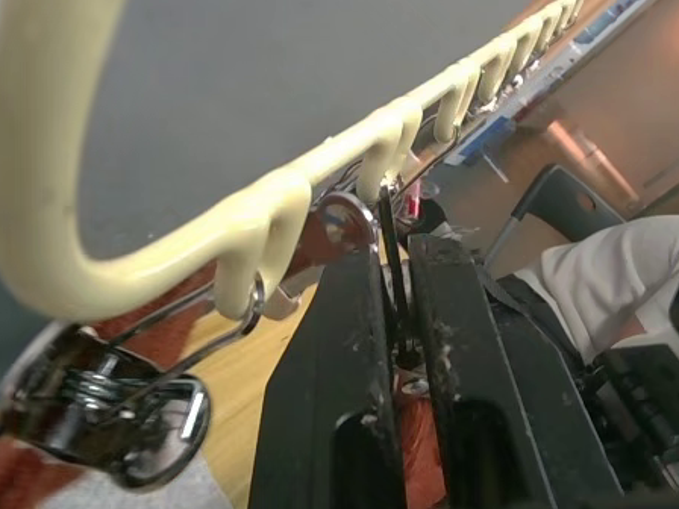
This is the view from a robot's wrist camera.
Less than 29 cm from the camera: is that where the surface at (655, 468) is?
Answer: yes
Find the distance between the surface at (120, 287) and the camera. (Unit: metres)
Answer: 0.078 m
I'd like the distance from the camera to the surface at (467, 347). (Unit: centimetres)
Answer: 6.9 cm
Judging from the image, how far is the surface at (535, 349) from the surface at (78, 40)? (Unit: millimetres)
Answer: 62 mm
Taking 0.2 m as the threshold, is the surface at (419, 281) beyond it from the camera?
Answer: no
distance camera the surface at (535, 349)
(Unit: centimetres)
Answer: 7.3 cm
